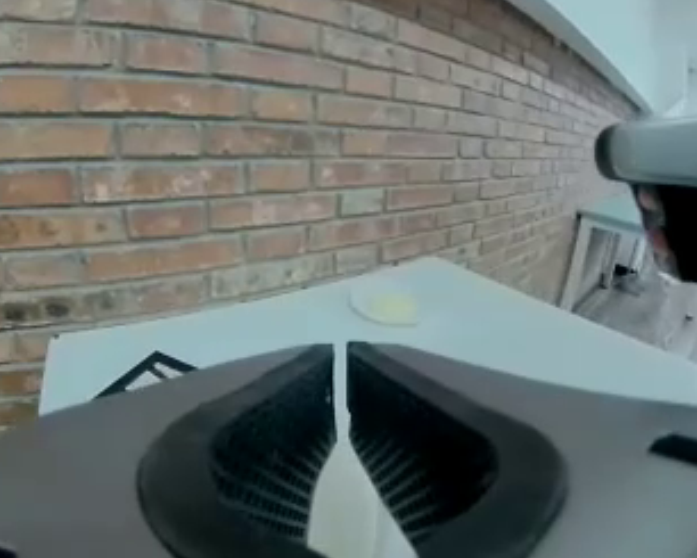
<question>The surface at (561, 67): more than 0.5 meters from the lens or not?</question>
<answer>yes</answer>
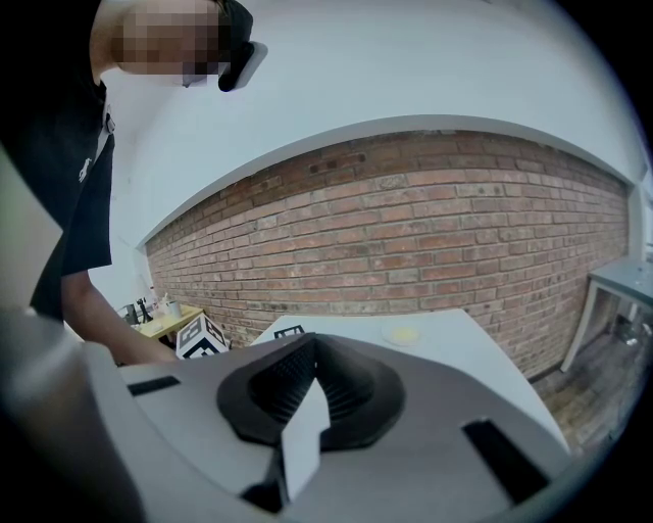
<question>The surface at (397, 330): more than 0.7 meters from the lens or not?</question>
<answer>no</answer>
